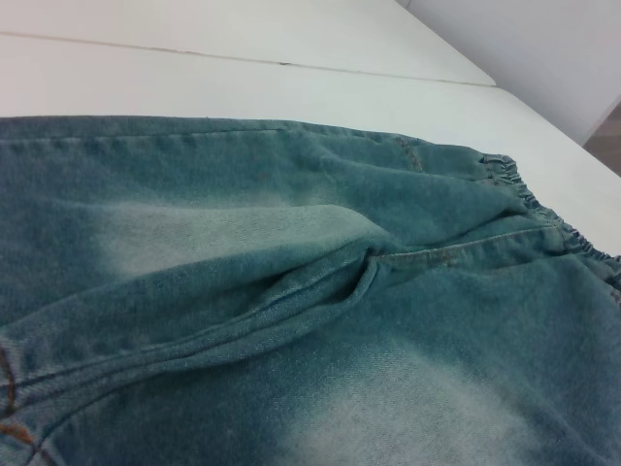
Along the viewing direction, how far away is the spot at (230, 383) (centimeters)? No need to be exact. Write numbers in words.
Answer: twenty-five centimetres
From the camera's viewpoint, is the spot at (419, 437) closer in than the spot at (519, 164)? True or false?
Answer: true
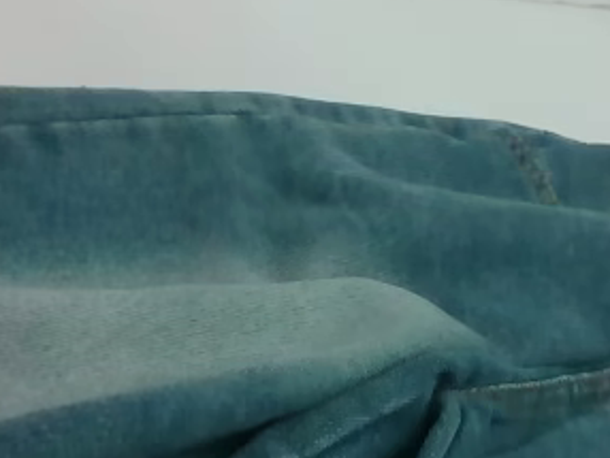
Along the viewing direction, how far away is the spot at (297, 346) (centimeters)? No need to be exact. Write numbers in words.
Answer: thirty-three centimetres
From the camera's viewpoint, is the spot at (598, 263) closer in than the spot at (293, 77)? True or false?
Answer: true
